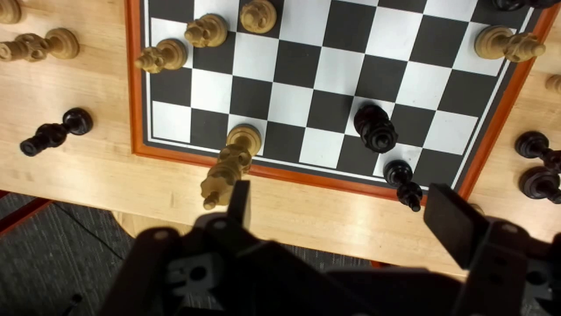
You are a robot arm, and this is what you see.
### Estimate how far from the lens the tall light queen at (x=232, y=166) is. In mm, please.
262 millimeters

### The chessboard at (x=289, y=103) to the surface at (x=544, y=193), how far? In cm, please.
28.2 centimeters

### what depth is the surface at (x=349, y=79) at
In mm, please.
306 millimeters

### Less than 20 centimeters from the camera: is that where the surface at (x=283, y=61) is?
no

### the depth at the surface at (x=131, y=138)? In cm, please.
35.7 centimeters

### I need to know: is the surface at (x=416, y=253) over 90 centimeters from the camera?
no

